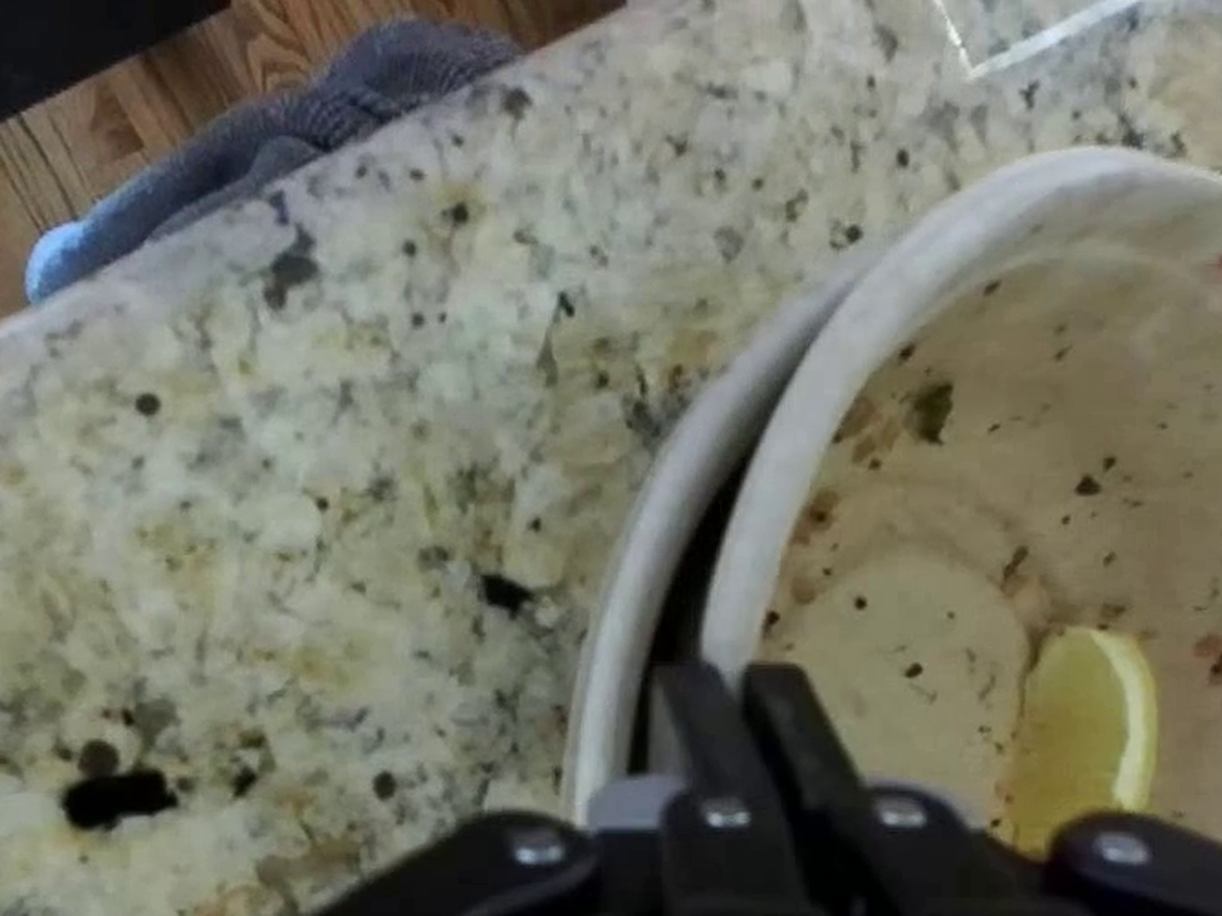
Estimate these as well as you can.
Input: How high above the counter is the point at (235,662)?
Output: It's 0.0 centimeters up.
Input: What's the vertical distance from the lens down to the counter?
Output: It's 22.6 centimeters up.
